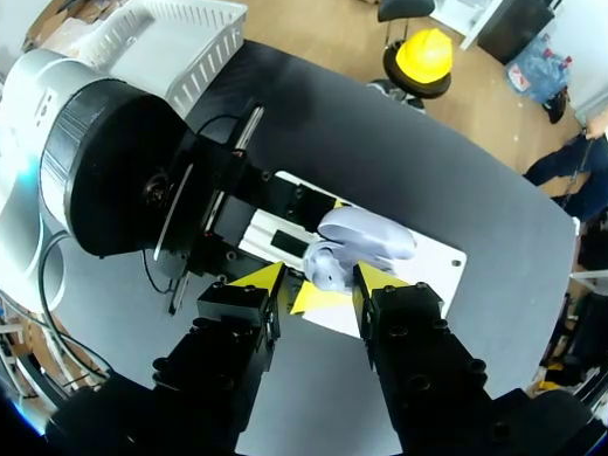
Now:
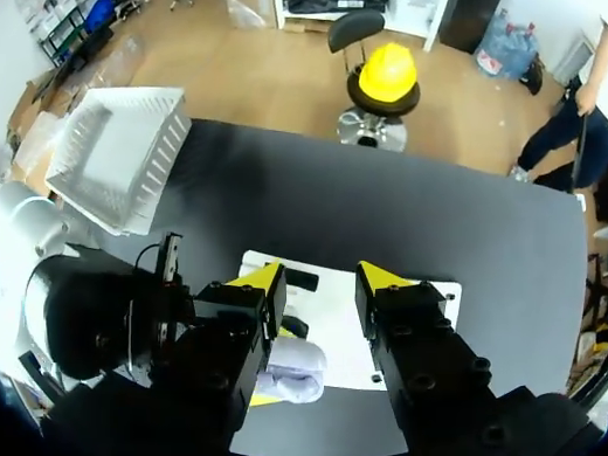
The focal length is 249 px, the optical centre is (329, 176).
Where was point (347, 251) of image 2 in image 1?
[371, 197]
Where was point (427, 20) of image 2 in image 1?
[471, 20]
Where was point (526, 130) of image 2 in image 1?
[536, 152]
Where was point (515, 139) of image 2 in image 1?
[523, 157]
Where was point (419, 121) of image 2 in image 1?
[441, 109]
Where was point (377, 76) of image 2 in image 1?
[415, 55]
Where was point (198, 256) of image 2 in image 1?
hidden
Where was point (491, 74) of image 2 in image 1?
[518, 89]
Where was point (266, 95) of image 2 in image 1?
[298, 46]
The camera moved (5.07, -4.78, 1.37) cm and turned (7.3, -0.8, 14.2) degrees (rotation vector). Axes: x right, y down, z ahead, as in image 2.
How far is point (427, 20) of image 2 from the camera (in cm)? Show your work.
Same point in image 1: (471, 20)
Lens distortion: too large to triangulate
Depth ≈ 142.4 cm
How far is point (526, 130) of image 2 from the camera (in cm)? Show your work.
Same point in image 1: (536, 152)
Lens distortion: too large to triangulate
Depth ≈ 133.2 cm
